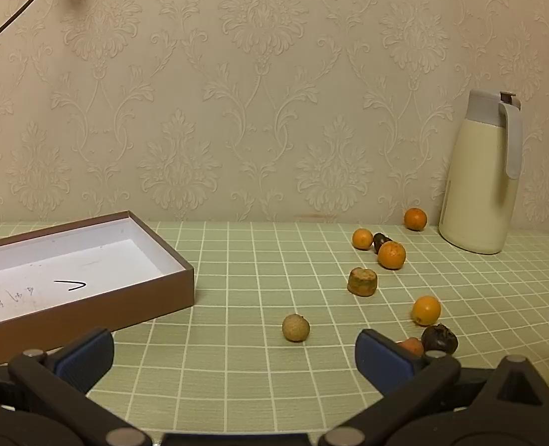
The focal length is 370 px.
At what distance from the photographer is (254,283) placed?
17.74 inches

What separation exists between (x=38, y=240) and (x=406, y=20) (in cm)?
68.8

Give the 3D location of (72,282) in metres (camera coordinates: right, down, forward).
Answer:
(-0.248, 0.071, 0.406)

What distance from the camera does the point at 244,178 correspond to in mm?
627

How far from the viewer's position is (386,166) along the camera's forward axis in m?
0.65

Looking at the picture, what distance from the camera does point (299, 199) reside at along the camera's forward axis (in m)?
0.65

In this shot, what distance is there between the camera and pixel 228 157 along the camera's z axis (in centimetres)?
61.1

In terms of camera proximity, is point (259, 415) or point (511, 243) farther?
point (511, 243)

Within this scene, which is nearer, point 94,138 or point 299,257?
point 299,257

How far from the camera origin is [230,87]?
1.870ft

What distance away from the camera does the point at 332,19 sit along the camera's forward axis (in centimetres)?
54.6

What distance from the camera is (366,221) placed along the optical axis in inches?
26.86

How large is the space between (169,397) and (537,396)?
0.873 ft

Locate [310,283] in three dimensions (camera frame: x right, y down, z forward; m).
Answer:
(0.045, 0.075, 0.457)

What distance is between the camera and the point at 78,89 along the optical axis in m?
0.53

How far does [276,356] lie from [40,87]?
57.3 centimetres

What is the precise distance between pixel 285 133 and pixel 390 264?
0.27 meters

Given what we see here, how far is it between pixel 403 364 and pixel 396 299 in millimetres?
351

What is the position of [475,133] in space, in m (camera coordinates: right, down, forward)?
(0.330, -0.148, 0.532)

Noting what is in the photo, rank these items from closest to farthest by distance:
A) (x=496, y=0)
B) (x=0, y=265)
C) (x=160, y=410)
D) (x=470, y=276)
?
(x=160, y=410) → (x=0, y=265) → (x=470, y=276) → (x=496, y=0)

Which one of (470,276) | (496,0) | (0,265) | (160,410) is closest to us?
(160,410)

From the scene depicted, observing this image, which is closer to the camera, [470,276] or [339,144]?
[470,276]

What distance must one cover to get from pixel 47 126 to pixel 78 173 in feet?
0.34
